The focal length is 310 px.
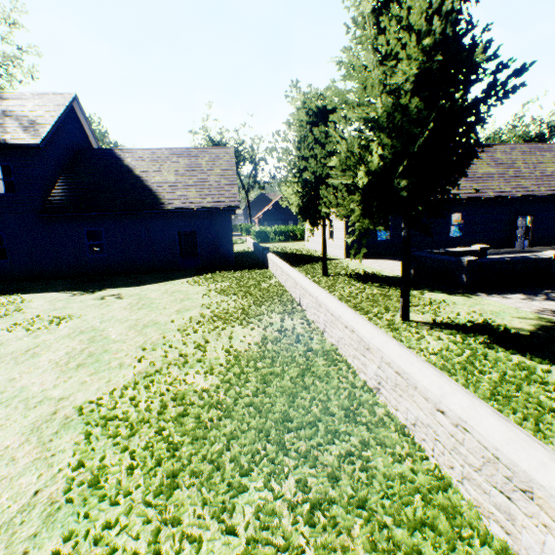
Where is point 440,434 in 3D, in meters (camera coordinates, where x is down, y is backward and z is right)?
(1.52, -3.05, 1.58)

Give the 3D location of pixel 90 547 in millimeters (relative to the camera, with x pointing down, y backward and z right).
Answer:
(2153, -2479, -1493)

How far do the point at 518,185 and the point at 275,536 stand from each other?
26.1 metres

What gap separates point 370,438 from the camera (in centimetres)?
349

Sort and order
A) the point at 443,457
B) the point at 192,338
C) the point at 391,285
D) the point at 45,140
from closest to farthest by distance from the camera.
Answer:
the point at 443,457
the point at 192,338
the point at 391,285
the point at 45,140

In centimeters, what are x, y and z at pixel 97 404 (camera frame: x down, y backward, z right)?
(183, -448, -261)

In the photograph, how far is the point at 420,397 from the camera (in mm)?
3334

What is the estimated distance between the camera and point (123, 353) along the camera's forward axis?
20.6 ft

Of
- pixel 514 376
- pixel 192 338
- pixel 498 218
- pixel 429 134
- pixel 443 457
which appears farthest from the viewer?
pixel 498 218

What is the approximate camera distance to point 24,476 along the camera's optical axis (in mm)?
3220

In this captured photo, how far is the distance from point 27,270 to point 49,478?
59.3ft

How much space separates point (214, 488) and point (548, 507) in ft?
8.40

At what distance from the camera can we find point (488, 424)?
2.52 meters

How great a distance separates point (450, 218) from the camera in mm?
20188

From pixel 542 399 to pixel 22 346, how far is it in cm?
953

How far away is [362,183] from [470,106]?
7.41ft

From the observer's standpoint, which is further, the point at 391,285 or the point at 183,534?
the point at 391,285

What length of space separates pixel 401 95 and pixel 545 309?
6.49m

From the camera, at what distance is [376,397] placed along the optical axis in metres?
4.31

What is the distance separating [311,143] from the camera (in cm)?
1213

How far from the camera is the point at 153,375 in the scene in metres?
5.32

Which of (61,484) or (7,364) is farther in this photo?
(7,364)

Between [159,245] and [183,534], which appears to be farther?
[159,245]
